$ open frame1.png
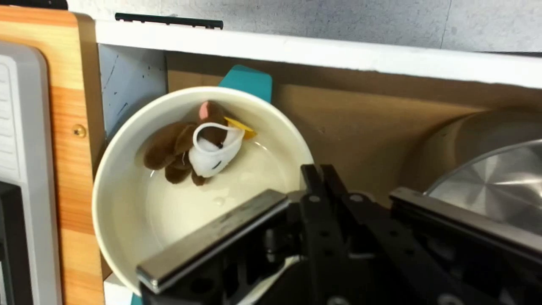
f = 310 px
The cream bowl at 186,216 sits 22 centimetres from the camera.
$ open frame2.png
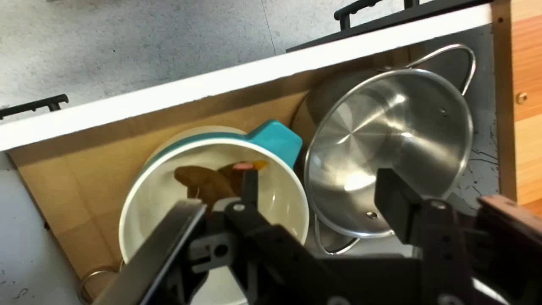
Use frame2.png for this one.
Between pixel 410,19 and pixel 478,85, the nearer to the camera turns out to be pixel 478,85.
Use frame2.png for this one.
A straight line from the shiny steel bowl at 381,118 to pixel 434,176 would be 6 centimetres long.
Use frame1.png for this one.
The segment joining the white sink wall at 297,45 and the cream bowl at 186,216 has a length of 14 centimetres.
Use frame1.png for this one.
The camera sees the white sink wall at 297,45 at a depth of 15 centimetres.
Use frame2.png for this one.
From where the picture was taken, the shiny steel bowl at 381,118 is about 25 centimetres away.
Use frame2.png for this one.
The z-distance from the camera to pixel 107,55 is 66 centimetres.
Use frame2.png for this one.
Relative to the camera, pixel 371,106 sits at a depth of 25 centimetres.
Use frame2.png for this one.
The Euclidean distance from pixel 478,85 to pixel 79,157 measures 29 centimetres.
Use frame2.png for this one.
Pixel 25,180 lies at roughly 22 centimetres from the camera.
